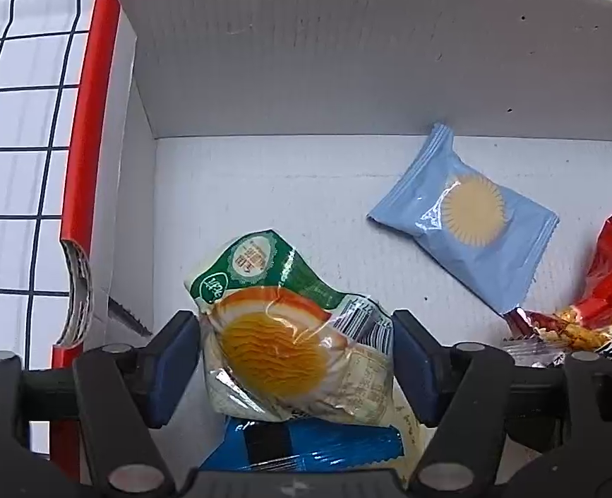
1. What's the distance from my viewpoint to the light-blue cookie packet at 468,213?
23.8 cm
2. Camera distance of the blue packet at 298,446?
16.7 cm
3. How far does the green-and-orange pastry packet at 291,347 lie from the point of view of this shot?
13.3 cm
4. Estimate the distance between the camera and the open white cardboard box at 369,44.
19.9 cm
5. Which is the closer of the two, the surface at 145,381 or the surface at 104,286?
the surface at 145,381
